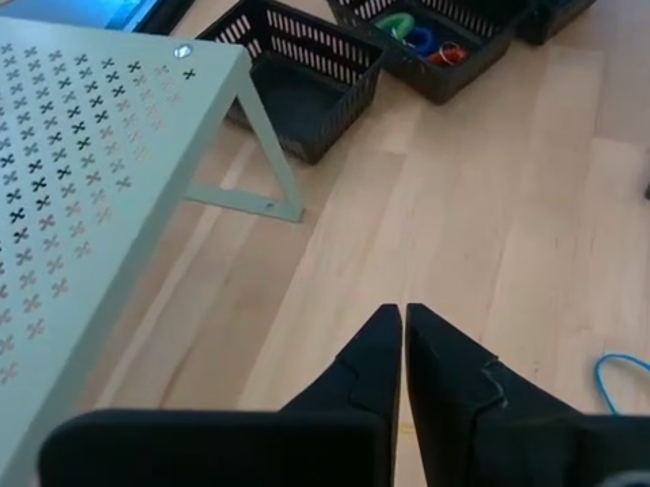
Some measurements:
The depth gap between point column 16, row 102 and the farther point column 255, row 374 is 7.3 cm.
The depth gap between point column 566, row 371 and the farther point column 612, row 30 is 12.1 cm.
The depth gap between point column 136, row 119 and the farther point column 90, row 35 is 3.3 cm.
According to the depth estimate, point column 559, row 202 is 31.7 cm from the camera.
